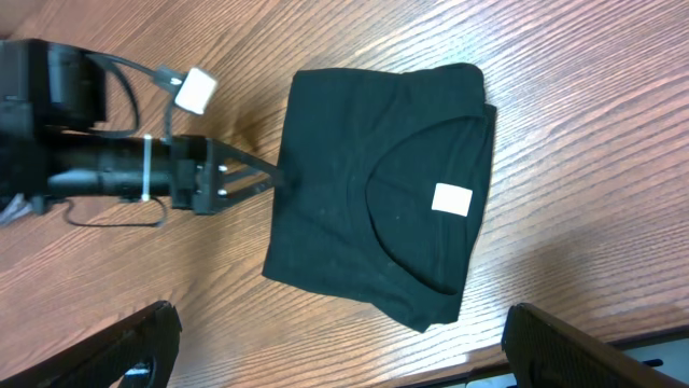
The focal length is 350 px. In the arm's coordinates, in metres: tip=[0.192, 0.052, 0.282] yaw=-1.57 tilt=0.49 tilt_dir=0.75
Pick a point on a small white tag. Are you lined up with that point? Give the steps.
Small white tag: pixel (453, 195)
Going straight down, the gripper lands at: (435, 208)
Offset right in the image ≈ 0.017 m
Offset up in the image ≈ 0.013 m
Image right, in the arm's axes = (cos(yaw), sin(yaw)) = (cos(-1.57), sin(-1.57)) = (0.001, -1.000)
Image up, in the arm's axes = (-sin(yaw), cos(yaw)) = (1.000, 0.001)
Move = offset right × image right + offset up × image up = 0.017 × (0.001, -1.000) + 0.013 × (1.000, 0.001) = (0.013, -0.017) m
Target = tip + move = (0.192, 0.052) + (0.013, -0.017) = (0.205, 0.035) m
Distance to move = √(0.013² + (-0.017)²) = 0.021 m
Lined up (within 0.02 m)? 0.021 ≥ 0.02, so no
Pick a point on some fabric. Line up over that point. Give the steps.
Fabric: pixel (389, 134)
Going straight down, the gripper lands at: (435, 208)
Offset right in the image ≈ -0.047 m
Offset up in the image ≈ 0.074 m
Image right, in the arm's axes = (cos(yaw), sin(yaw)) = (cos(-1.57), sin(-1.57)) = (0.001, -1.000)
Image up, in the arm's axes = (-sin(yaw), cos(yaw)) = (1.000, 0.001)
Move = offset right × image right + offset up × image up = -0.047 × (0.001, -1.000) + 0.074 × (1.000, 0.001) = (0.074, 0.047) m
Target = tip + move = (0.192, 0.052) + (0.074, 0.047) = (0.266, 0.099) m
Distance to move = √(0.074² + 0.047²) = 0.088 m
Already lined up (within 0.02 m)? 0.088 ≥ 0.02, so no
